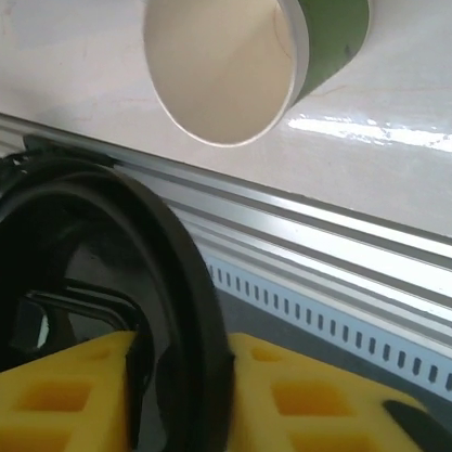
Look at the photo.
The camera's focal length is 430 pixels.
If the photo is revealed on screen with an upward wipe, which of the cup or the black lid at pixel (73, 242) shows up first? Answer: the black lid
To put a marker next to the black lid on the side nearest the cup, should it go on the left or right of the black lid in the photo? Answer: right
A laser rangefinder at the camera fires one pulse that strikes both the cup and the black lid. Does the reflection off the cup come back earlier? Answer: no
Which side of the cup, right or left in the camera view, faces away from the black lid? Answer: right
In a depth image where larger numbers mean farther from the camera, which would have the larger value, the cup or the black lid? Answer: the cup
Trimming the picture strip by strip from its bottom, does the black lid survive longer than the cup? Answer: no
